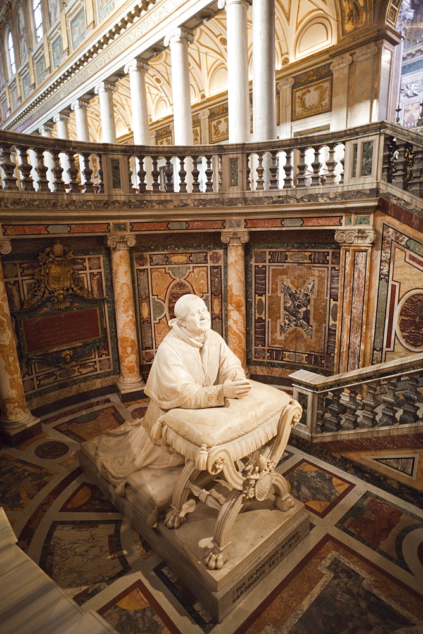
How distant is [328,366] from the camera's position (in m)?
7.12

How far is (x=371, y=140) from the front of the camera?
5.41m

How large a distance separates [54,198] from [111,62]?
793 centimetres

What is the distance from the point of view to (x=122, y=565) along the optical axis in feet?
11.6

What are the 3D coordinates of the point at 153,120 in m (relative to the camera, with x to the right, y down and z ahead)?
(-2.74, -9.28, 17.33)

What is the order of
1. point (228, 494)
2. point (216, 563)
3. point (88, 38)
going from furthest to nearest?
point (88, 38) > point (228, 494) > point (216, 563)

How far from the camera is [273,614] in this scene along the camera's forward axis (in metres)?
3.05

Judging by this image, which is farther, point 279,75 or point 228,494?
point 279,75

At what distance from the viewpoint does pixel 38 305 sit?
6.39m

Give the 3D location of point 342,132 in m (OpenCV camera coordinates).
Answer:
(2.03, -2.85, 5.66)

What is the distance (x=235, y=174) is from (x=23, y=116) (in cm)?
1676

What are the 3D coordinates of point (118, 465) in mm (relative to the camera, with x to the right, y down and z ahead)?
(-1086, 1727, 4258)

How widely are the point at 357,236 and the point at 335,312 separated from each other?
158cm

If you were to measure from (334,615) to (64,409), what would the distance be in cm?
544

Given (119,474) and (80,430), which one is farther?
(80,430)

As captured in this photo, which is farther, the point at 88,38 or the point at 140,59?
the point at 88,38

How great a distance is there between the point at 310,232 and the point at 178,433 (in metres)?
5.02

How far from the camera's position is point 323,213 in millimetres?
6098

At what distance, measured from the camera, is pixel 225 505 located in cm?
315

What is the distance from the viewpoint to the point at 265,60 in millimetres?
6703

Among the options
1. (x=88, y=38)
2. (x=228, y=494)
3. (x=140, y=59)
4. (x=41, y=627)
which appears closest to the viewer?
(x=41, y=627)

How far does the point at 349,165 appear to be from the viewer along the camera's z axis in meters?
5.67

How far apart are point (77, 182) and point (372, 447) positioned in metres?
5.89
